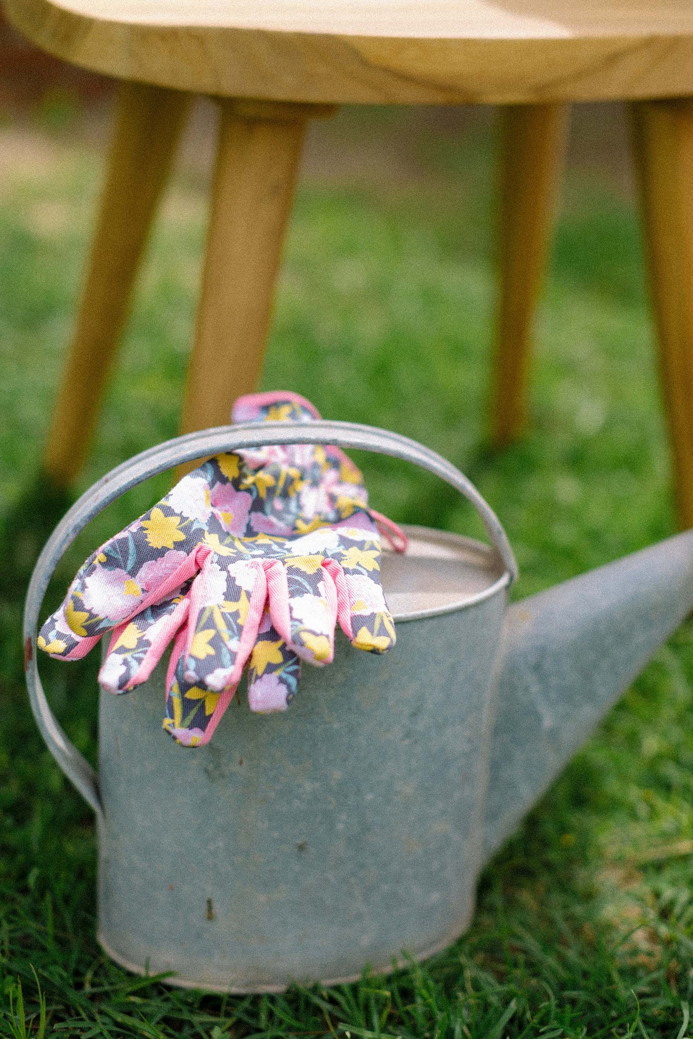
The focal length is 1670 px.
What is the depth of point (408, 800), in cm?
102.8
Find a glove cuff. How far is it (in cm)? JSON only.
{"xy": [273, 407], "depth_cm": 107.8}
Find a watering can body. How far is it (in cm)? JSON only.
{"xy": [304, 818], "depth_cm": 100.3}
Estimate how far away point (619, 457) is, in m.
1.86
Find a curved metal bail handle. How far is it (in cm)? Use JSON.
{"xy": [194, 453], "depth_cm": 96.2}
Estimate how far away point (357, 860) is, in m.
1.02
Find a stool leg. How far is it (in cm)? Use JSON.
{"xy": [112, 264], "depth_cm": 150.5}
